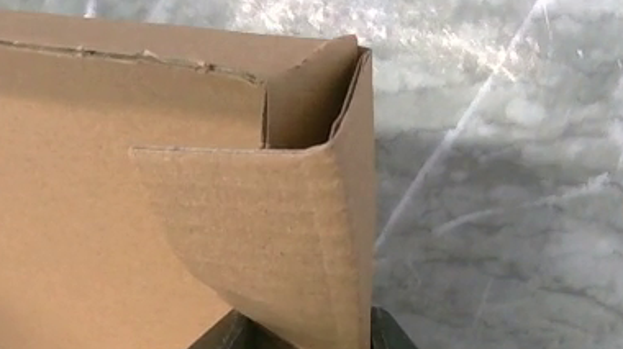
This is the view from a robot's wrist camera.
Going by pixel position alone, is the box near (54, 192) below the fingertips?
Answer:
No
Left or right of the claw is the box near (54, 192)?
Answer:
Left
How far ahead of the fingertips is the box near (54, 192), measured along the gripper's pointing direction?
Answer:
1.2 inches
